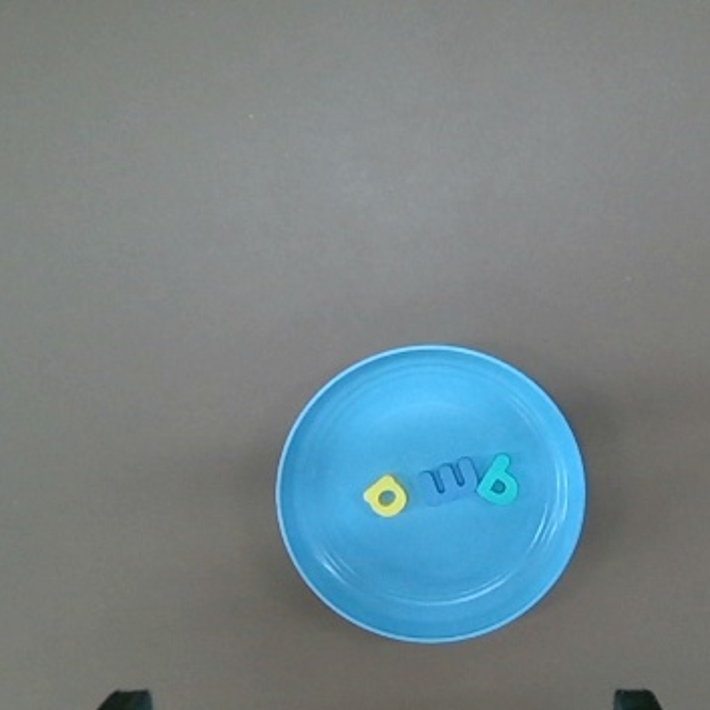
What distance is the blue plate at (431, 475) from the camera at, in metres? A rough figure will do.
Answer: It's about 0.52 m away.
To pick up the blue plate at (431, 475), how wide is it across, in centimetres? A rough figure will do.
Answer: 20 cm or so.
